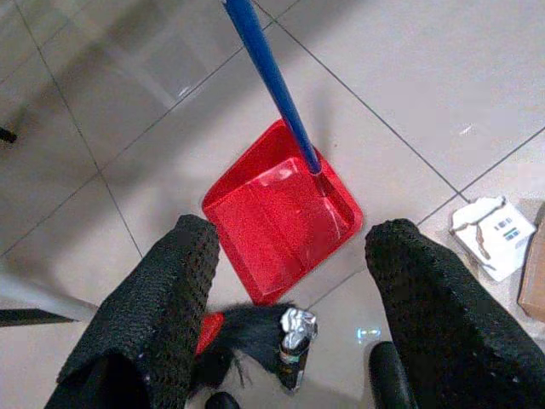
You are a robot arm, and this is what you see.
- Determine whether the crushed silver can at [295, 334] or pixel [88, 129] is closer to the camera.
- The crushed silver can at [295, 334].
- Using depth, how far is the crushed silver can at [295, 334] from pixel [88, 129]?
- 73.1 centimetres.
- dist pixel [523, 291] to pixel [268, 237]?
- 41.1 centimetres.
- Find the distance between pixel [523, 291] and the camera.
- 50.7 centimetres.
- What is the distance between pixel [79, 144] and pixel [427, 266], measured point to point?
- 98.6 centimetres.
- How far back from the lens is pixel [415, 208]?
- 59.6 centimetres.
- Which is more close to camera, pixel [79, 144] or pixel [308, 37]?
- Pixel [308, 37].
- Looking at this photo, what's the depth of pixel [427, 266]?
- 7.3 centimetres.
